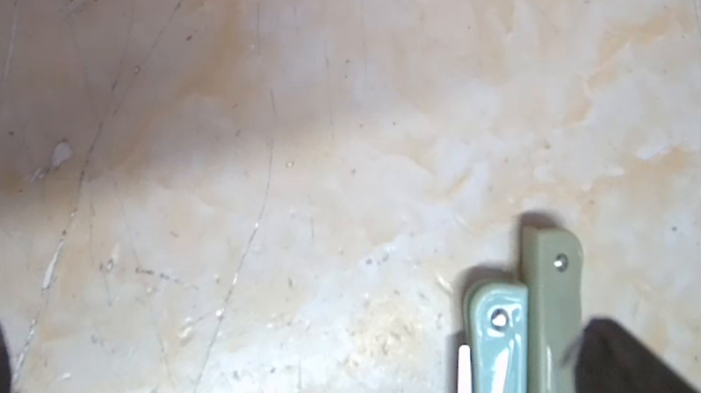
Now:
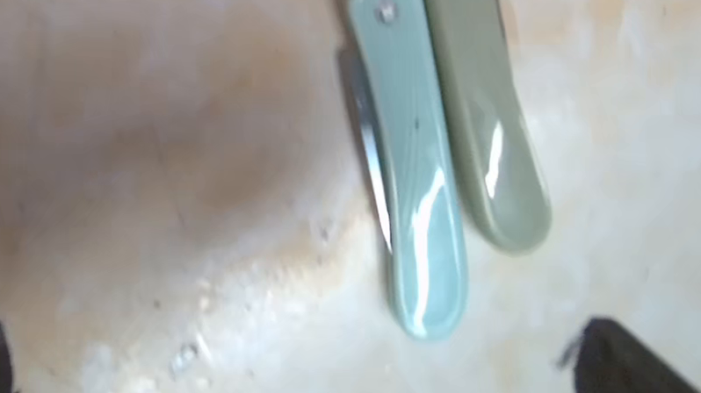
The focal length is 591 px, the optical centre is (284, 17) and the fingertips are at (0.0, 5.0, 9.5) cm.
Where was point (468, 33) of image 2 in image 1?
[556, 352]
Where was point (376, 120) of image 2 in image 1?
out of view
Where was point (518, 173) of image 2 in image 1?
out of view
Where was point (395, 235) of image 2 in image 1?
out of view
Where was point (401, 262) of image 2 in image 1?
out of view
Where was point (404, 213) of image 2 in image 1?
out of view
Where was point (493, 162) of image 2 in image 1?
out of view
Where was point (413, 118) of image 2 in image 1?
out of view
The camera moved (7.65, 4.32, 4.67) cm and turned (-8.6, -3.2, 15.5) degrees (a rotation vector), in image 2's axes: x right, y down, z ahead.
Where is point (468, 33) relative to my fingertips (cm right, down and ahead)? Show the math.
Same point in image 1: (556, 352)
Lens distortion: small
Corrected for the turn = (556, 352) rotated by (8.6, 3.2, -15.5) degrees = (645, 168)
Shift in x = 645 − 468 = 177 px
Pixels from centre = 645 − 284 = 361 px
Depth = (focal length × move right − pixels from centre × move ahead) ÷ shift = (591 × 7.65 − 361 × 4.67) ÷ 177 = (4521.15 − 1685.87) ÷ 177 = 2835.28 ÷ 177 = 16.0 cm
Right of the camera = (x − centre x) × depth ÷ focal length = (468 − 284) × 16.0 ÷ 591 = 5.0 cm
Down from the camera = (y − centre y) × depth ÷ focal length = (33 − 17) × 16.0 ÷ 591 = 0.4 cm
From the fingertips = (right, down, depth) − fingertips = (5.0, 0.4, 16.0) − (0.0, 5.0, 9.5) = (5.0, -4.6, 6.5) cm
Between the fingers? no
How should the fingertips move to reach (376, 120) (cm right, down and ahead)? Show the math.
Same point in image 1: out of view, so can't triangulate
Estimated depth ≈ 16.1 cm
Right of the camera ≈ 2.5 cm
Down from the camera ≈ 2.6 cm
From the fingertips = (right, down, depth) − fingertips = (2.5, 2.6, 16.1) − (0.0, 5.0, 9.5) = (2.5, -2.4, 6.6) cm
Between the fingers? no
